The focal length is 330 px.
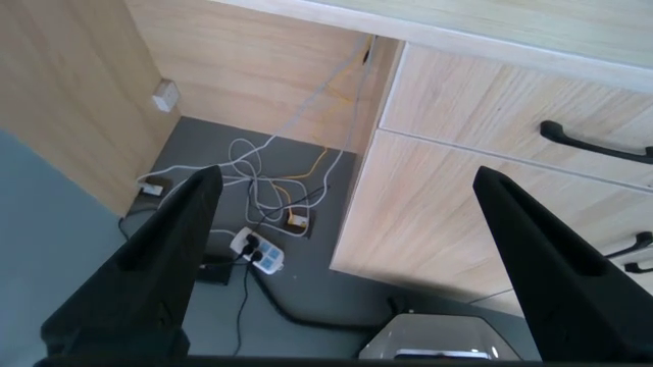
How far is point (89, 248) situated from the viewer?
1.01 metres

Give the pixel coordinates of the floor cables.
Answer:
(269, 189)

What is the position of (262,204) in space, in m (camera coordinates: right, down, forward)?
(-0.209, 0.054, 1.107)

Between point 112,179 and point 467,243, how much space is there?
37.52 inches

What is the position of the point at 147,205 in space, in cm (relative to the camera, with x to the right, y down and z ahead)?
(-57.2, 5.6, 107.6)

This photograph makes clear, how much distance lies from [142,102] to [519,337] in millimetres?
1322

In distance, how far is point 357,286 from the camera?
103.2 centimetres

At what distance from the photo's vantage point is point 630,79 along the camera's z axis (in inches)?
11.06

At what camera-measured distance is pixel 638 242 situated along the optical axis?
0.48m

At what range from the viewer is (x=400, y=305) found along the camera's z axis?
1013 mm

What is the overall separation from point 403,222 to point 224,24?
0.66m

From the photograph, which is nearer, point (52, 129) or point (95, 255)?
point (52, 129)

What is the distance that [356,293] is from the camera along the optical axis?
1023mm

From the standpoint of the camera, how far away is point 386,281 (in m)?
0.99

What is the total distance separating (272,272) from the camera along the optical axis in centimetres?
102.7

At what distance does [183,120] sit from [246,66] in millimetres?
396

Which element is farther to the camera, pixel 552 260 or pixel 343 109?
pixel 343 109

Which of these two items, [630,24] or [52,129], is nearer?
[630,24]
